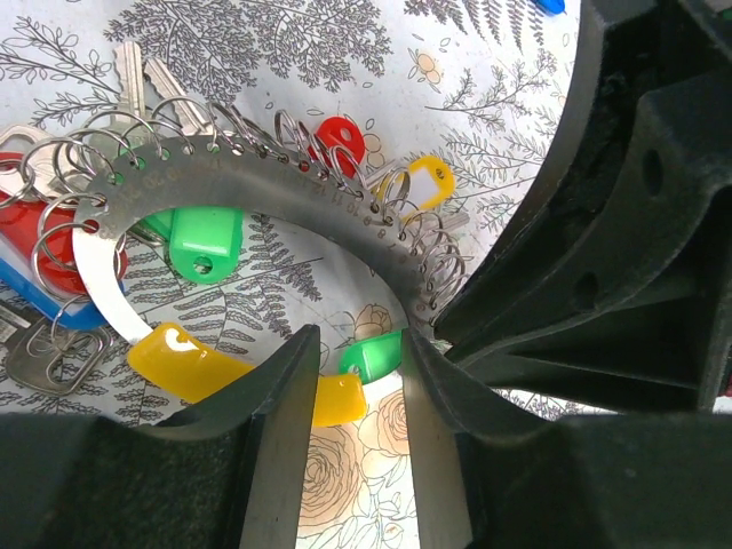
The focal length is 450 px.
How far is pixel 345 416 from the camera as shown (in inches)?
6.21

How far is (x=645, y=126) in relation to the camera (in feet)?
0.231

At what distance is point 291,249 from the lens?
0.550 feet

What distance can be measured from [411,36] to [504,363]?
16.8cm

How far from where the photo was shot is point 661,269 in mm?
76

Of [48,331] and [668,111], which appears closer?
[668,111]

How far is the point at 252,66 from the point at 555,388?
16.3 centimetres

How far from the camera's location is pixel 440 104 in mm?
220

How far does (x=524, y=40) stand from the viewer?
0.264 m

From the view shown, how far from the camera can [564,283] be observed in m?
0.105

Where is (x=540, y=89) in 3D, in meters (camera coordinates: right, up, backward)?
(0.102, 0.113, -0.263)

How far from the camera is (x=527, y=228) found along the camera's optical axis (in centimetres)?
12.7

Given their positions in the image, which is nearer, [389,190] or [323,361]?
[323,361]

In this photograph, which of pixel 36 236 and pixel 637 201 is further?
pixel 36 236

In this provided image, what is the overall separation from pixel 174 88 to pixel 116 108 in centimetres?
2.1

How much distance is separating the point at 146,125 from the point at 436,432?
0.398 feet

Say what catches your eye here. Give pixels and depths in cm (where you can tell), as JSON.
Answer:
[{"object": "keyring", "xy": [286, 183]}, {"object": "yellow sleeve", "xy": [189, 359], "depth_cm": 13.3}]

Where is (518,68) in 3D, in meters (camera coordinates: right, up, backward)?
(0.087, 0.123, -0.256)
